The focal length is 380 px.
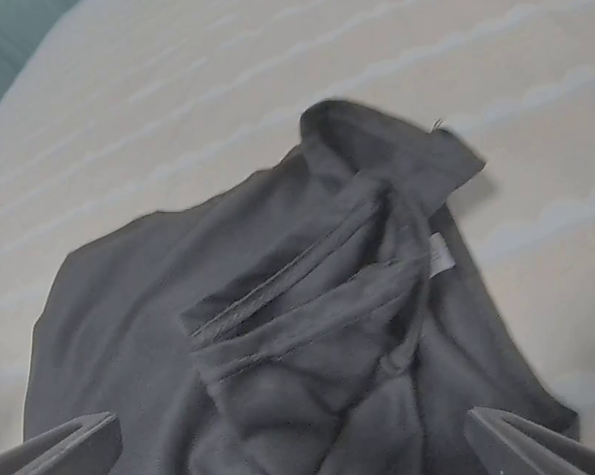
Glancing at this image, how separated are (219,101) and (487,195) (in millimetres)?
240

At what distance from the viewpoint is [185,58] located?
404mm

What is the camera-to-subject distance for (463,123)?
207mm

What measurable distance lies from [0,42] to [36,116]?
1.618 meters

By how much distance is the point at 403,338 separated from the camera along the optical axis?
15.1 cm

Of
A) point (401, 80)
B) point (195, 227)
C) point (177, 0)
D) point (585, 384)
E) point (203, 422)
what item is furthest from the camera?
point (177, 0)

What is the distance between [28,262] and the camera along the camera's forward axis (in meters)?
0.340

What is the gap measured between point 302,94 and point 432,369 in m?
0.216

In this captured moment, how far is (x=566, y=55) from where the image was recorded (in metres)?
0.196

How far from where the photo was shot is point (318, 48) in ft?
0.984

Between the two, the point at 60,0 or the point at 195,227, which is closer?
the point at 195,227

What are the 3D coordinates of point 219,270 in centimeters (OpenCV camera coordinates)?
(-4.3, 1.8, 20.5)

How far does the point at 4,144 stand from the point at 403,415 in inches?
32.26

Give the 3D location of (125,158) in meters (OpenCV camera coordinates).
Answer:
(-0.168, -0.077, 0.346)

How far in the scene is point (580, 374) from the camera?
5.00 inches

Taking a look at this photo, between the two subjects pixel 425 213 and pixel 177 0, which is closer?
pixel 425 213

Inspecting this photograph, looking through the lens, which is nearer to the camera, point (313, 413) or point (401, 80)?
point (313, 413)

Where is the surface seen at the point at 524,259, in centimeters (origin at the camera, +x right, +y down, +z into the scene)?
(10.4, 1.0, 16.0)

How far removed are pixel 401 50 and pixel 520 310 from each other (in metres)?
0.201

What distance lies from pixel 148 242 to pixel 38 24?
1993mm

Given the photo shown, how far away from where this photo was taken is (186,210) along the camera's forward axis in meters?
0.249

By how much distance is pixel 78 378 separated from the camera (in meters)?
0.209

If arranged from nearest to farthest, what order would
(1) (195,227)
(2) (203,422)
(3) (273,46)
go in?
(2) (203,422), (1) (195,227), (3) (273,46)
